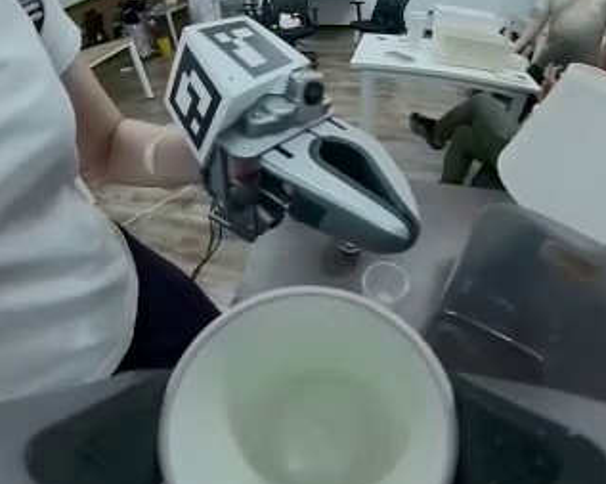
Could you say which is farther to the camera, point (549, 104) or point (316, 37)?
point (316, 37)

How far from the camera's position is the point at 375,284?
0.441m

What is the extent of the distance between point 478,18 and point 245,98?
5.606 ft

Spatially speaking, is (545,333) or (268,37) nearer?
(268,37)

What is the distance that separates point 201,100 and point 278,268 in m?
0.385

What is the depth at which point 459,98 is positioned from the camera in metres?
2.430

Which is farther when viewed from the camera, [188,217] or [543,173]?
[188,217]

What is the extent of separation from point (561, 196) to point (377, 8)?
3.853 meters

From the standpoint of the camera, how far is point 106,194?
191.1cm

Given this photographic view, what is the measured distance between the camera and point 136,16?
3.763 metres

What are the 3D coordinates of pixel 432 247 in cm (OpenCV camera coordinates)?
(25.2, 1.2, 53.0)

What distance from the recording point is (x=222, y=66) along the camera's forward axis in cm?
16.4

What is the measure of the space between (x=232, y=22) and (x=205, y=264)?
1.377 metres

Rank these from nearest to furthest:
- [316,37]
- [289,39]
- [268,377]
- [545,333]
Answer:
1. [268,377]
2. [545,333]
3. [289,39]
4. [316,37]

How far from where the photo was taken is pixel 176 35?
14.407 ft

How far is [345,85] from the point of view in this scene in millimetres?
2702

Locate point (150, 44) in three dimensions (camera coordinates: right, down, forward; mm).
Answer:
(-2744, -3515, 4165)

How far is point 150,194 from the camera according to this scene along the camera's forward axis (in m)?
1.855

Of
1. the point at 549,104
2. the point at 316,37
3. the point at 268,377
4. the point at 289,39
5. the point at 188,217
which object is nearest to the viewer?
the point at 268,377

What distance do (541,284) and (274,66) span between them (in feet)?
1.913

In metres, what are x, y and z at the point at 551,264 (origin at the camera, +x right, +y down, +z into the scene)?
(0.498, 0.049, 0.472)

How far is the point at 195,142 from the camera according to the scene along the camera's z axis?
19.9 cm

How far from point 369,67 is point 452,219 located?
37.58 inches
